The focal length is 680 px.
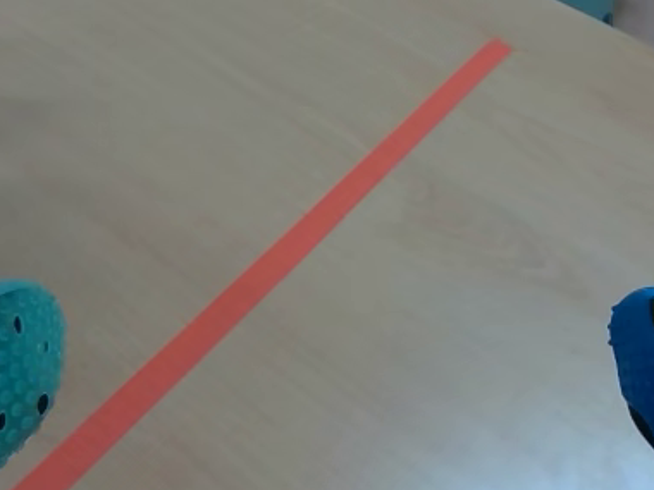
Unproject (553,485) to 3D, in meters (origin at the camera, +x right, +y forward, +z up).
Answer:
(0.118, 0.333, -0.126)

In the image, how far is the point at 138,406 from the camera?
1.155 feet

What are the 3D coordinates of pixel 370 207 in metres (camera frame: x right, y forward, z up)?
(0.029, 0.445, 0.024)

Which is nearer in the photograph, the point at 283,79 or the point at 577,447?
the point at 577,447

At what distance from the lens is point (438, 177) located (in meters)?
0.464

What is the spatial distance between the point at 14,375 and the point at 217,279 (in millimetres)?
298

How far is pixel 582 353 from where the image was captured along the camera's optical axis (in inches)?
15.08

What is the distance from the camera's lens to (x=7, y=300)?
0.104 metres

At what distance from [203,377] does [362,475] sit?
0.325 feet

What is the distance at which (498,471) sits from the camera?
13.26 inches

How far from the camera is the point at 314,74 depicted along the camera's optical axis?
523 mm

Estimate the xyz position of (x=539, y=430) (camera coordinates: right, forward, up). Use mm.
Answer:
(116, 352, -101)

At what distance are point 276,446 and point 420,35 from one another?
36.9 cm

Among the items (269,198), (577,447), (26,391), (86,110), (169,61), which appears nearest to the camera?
(26,391)

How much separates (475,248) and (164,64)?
0.268 metres

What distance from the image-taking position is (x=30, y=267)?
1.318 feet

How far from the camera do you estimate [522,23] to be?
0.585 meters

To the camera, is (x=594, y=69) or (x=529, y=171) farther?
(x=594, y=69)

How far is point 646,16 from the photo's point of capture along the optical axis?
703 mm

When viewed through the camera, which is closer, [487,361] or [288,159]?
[487,361]

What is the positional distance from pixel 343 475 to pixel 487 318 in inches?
5.10

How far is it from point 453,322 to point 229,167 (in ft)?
0.594

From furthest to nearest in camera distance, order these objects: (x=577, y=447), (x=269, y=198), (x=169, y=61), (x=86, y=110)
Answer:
1. (x=169, y=61)
2. (x=86, y=110)
3. (x=269, y=198)
4. (x=577, y=447)
